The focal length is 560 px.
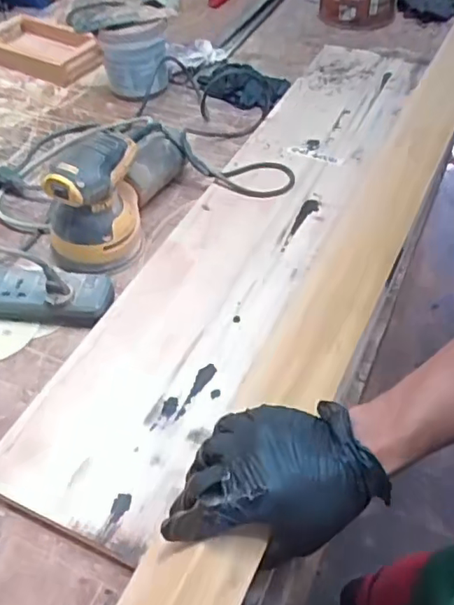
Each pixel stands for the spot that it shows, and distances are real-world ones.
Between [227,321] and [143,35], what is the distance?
24.40 inches

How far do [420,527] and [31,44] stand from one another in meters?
1.392

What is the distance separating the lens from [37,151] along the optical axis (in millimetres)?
924

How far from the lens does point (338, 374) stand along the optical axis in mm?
469

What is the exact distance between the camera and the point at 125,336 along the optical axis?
614 mm

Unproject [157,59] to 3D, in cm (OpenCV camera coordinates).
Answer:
(-12.3, -43.0, 100.6)

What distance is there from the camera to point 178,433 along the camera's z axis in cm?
54.2

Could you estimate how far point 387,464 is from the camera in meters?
0.387

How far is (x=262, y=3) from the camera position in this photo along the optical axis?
1.375 metres

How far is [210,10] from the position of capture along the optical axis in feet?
4.267

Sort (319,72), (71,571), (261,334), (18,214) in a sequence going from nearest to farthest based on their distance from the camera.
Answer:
(71,571), (261,334), (18,214), (319,72)

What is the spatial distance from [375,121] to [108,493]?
0.697 m

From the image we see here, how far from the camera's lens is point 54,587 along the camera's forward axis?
465mm

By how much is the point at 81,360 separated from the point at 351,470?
0.332 meters

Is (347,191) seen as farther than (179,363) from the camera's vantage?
Yes

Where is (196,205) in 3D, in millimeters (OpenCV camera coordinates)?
(-42, -134, 781)

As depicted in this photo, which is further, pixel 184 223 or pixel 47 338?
pixel 184 223

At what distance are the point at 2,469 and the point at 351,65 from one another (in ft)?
3.009

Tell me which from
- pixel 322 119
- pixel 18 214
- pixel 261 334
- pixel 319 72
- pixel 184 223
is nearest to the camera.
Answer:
pixel 261 334

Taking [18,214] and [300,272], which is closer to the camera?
[300,272]

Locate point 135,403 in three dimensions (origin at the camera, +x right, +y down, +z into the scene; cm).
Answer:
(-9.4, 10.4, 56.7)

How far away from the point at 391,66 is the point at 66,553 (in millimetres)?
943

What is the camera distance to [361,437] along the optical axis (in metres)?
0.389
